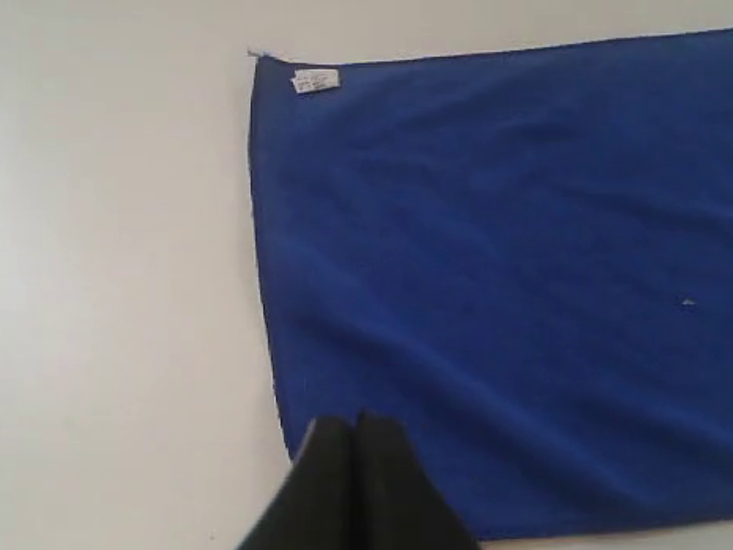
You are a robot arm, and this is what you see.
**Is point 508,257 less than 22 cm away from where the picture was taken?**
nope

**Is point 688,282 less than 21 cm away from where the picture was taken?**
nope

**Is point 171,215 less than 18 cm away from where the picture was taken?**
nope

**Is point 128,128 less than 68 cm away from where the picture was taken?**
yep

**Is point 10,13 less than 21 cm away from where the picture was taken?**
nope

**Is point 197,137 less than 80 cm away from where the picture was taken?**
yep

